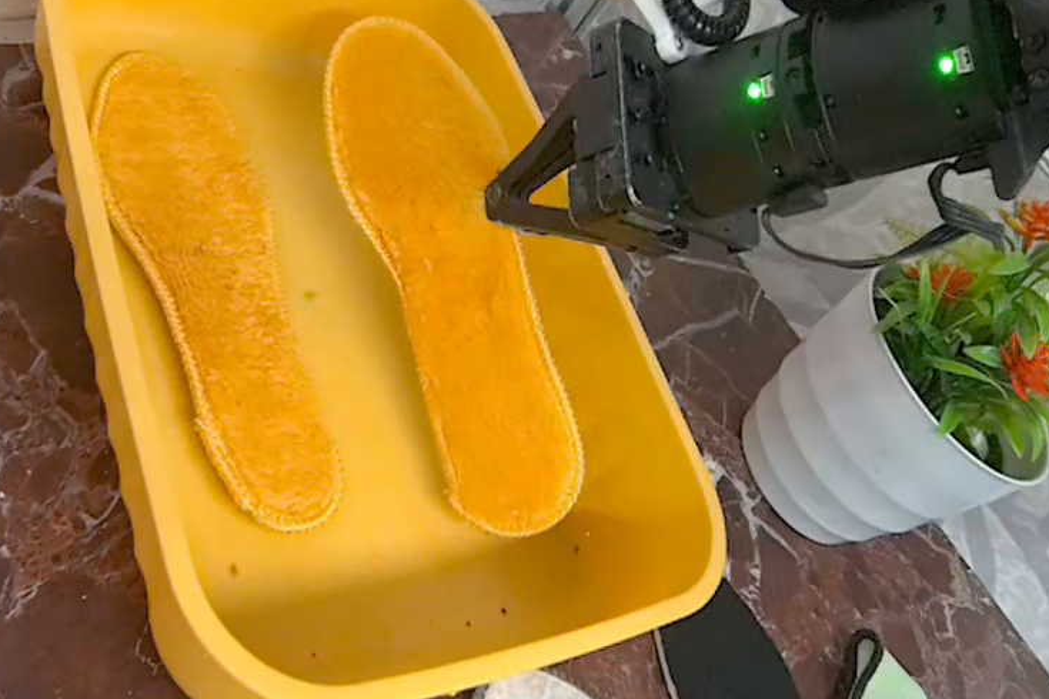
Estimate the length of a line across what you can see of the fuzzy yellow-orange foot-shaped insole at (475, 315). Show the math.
True size ≈ 24.2 cm
Edge pixels: (372, 18), (549, 525)
Size in the image = √((549 − 372)² + (525 − 18)²) = 537 px
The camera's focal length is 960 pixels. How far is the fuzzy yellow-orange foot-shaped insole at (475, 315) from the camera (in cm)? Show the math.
Distance from the camera = focal length × true size / size in the image = 960 × 24.2 / 537 = 43.3 cm
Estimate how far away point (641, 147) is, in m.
0.338
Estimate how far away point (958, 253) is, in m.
0.470
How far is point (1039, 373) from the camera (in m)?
0.451
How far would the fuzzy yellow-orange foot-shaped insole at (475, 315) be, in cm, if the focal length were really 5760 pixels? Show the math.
Distance from the camera = focal length × true size / size in the image = 5760 × 24.2 / 537 = 259.6 cm
